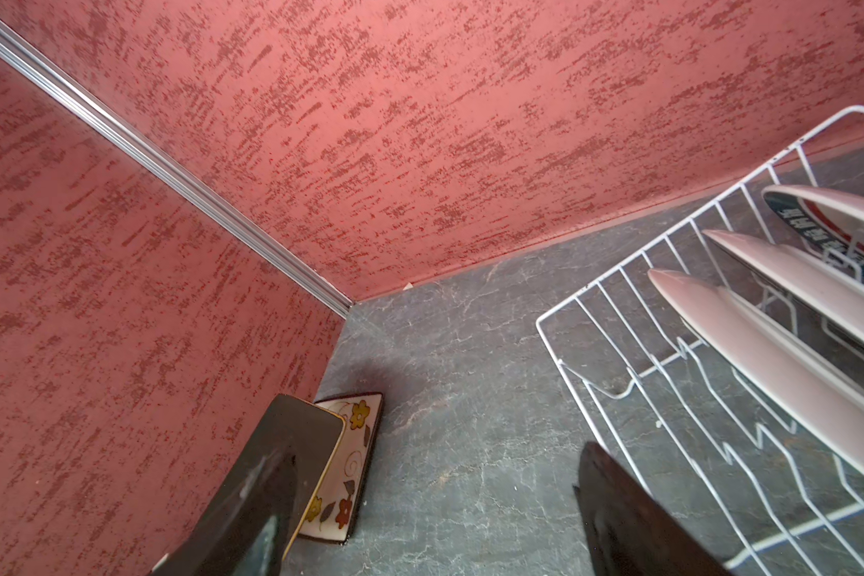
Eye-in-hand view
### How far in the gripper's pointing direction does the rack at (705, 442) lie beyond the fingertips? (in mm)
160 mm from the fingertips.

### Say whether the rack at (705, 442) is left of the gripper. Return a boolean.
false

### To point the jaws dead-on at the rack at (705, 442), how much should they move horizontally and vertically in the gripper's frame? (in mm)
Move the gripper 260 mm to the right and 199 mm down.

